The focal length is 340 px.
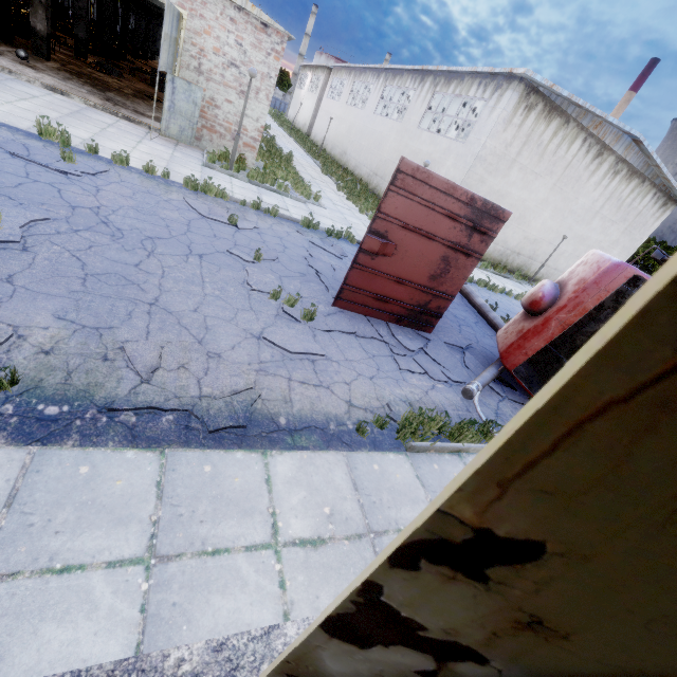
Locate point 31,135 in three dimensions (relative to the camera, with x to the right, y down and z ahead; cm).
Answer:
(-735, -485, 810)

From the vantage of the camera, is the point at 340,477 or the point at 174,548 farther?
the point at 340,477

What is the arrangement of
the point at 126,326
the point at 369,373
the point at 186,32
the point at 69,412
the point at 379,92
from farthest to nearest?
the point at 379,92
the point at 186,32
the point at 369,373
the point at 126,326
the point at 69,412

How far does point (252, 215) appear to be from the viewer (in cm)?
1011

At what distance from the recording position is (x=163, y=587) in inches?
97.7

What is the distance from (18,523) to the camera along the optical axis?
2438 mm

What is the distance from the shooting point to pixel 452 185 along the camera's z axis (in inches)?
242

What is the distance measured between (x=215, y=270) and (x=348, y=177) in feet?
78.7

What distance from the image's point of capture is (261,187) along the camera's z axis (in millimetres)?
13234

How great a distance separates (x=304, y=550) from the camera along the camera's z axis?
3088mm

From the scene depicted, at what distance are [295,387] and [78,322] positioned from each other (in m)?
2.80

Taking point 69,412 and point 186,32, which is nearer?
point 69,412

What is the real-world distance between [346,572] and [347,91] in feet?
134

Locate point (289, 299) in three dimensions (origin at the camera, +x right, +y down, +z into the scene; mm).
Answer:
(-922, -724, 6348)

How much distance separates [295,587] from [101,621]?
53.6 inches

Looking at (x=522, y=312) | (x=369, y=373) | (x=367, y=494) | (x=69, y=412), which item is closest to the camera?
(x=69, y=412)

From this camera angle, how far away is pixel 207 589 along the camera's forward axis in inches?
101

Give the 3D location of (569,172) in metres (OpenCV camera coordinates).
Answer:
(12.76, -9.14, 18.69)

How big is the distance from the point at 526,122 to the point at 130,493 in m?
20.9

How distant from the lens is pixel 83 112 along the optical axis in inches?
452

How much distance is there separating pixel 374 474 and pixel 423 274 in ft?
14.8

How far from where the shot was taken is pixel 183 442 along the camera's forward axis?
3.45 m

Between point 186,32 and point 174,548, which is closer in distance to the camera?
point 174,548
